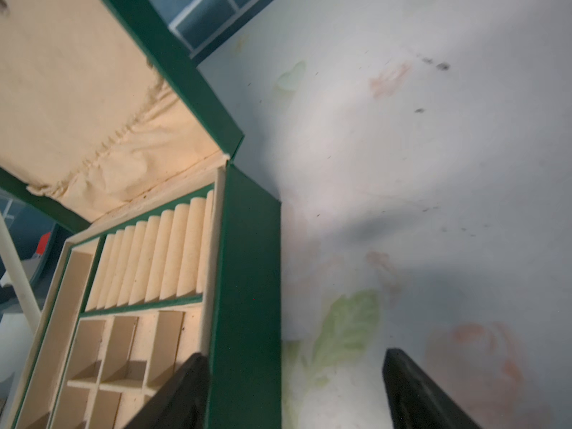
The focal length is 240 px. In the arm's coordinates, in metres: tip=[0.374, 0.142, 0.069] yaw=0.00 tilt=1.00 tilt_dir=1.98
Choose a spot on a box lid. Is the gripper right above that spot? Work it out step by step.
Box lid: at (77, 94)
Going straight down, the gripper lands at: (342, 354)
Offset right in the picture ≈ -0.129 m
Offset up in the picture ≈ 0.147 m
Picture right, in the arm's axes = (cos(yaw), sin(yaw)) = (cos(0.00), sin(0.00)) = (1.000, 0.000)
Picture up, in the arm's axes = (-sin(yaw), cos(yaw)) = (0.000, 1.000)
Move = offset right × picture right + offset up × picture up = -0.129 × (1.000, 0.000) + 0.147 × (0.000, 1.000) = (-0.129, 0.147) m
Goal = tip + move = (0.374, 0.142) + (-0.129, 0.147) = (0.245, 0.289) m
Distance to move = √((-0.129)² + 0.147²) = 0.196 m
Lined up (within 0.02 m)? 0.196 ≥ 0.02, so no
